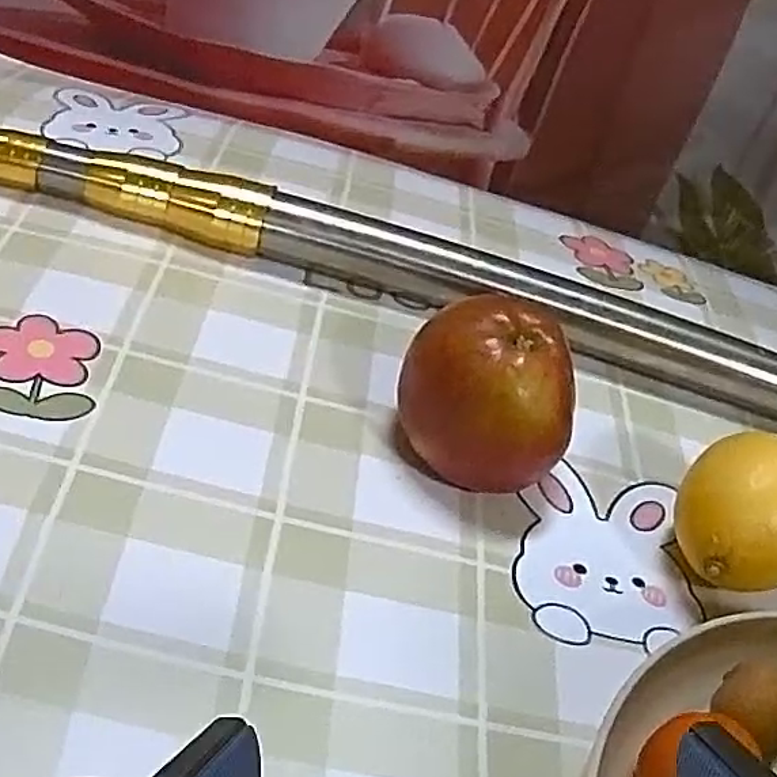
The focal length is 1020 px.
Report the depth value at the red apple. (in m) I'd say 0.318 m.
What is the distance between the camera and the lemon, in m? It's roughly 0.325 m from the lens.
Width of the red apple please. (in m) Roughly 0.058 m.
